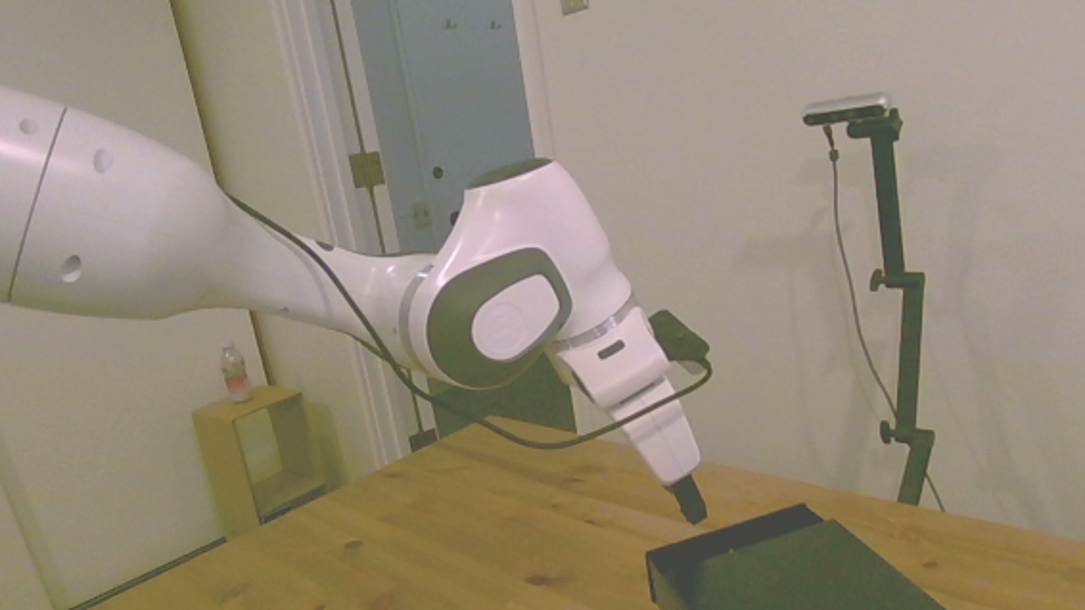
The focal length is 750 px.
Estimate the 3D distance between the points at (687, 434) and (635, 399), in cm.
4.7
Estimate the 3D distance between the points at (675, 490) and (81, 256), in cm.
45.2
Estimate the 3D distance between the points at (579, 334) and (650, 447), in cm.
10.1
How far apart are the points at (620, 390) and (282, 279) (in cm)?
25.4
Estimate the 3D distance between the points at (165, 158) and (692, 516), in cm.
48.1
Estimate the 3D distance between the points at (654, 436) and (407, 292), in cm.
20.7
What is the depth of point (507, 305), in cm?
51.0
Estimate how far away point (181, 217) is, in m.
0.402
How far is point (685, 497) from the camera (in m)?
0.650
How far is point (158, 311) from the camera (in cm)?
42.0
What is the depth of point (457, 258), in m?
0.518
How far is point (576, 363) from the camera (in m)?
0.576
